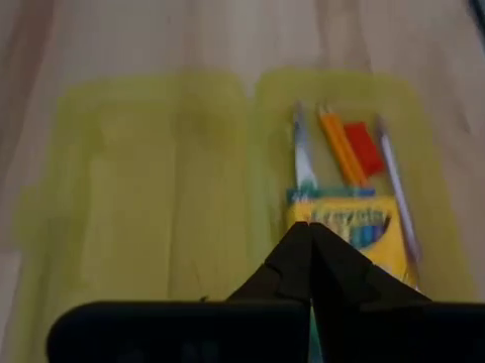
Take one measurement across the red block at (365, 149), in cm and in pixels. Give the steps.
Physical size ≈ 4.9 cm
Opposite edges: (352, 123), (377, 172)
Apparent size = √((377 − 352)² + (172 − 123)²) = 55 px
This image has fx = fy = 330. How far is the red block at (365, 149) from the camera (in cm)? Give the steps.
Distance = focal length × physical size / apparent size = 330 × 4.9 / 55 = 29.4 cm
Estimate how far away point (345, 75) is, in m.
0.316
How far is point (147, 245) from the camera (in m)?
0.221
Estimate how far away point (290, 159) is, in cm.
26.7
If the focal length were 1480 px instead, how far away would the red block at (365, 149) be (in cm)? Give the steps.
Distance = focal length × physical size / apparent size = 1480 × 4.9 / 55 = 131.9 cm
